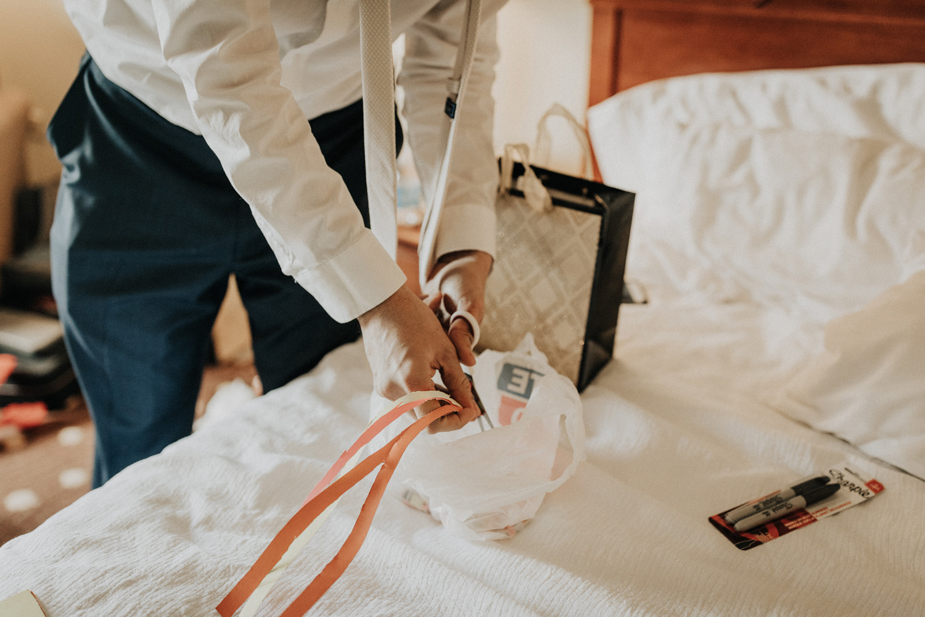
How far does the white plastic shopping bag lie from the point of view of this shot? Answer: 0.864 meters or so.
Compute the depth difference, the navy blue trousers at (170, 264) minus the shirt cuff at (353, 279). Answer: 0.288 meters farther.
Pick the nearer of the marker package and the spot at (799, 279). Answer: It's the marker package.
